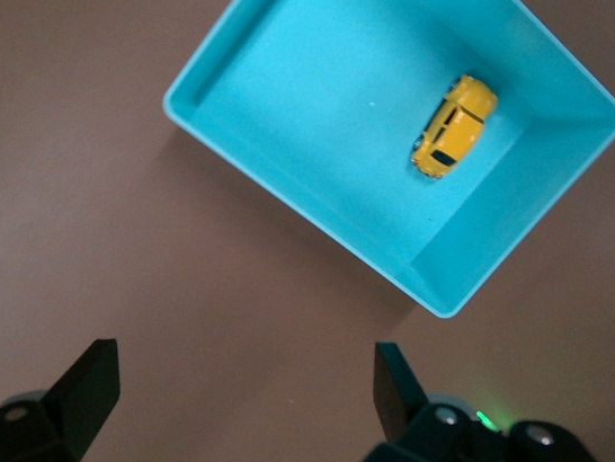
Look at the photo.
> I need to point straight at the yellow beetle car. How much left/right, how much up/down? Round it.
I'd say 19 centimetres right and 9 centimetres up.
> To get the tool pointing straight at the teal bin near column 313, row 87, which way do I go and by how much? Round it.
Move 5 centimetres right and 13 centimetres up to align with the teal bin.
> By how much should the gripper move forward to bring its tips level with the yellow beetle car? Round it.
Approximately 28 centimetres.
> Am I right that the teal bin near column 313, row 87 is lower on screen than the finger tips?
No.
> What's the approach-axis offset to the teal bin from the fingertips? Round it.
Still 30 centimetres.
